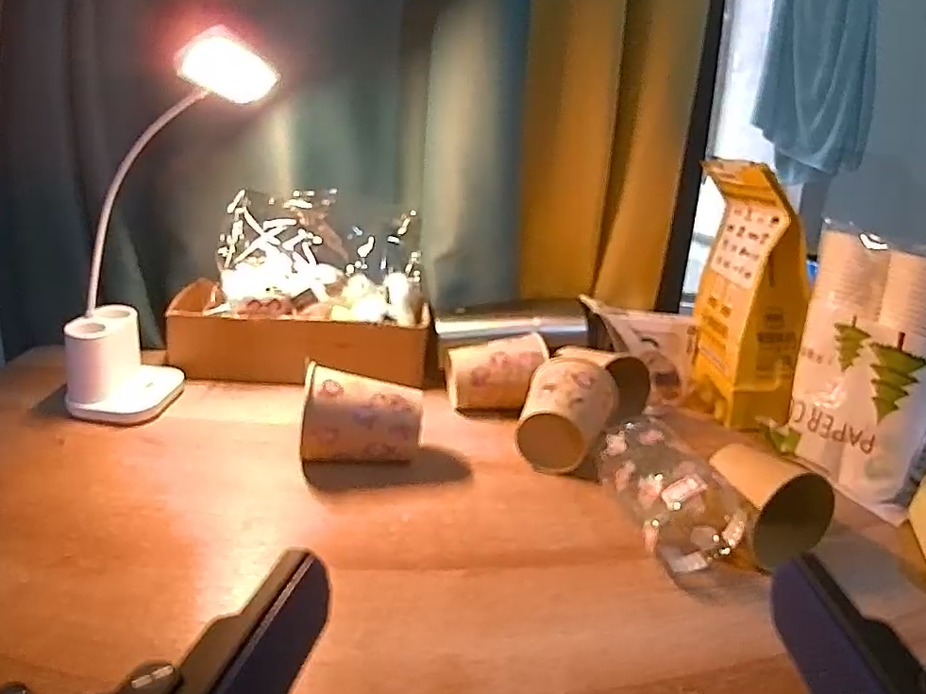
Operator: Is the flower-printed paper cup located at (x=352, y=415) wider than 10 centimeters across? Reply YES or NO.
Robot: NO.
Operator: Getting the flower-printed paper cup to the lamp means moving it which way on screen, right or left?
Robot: Left.
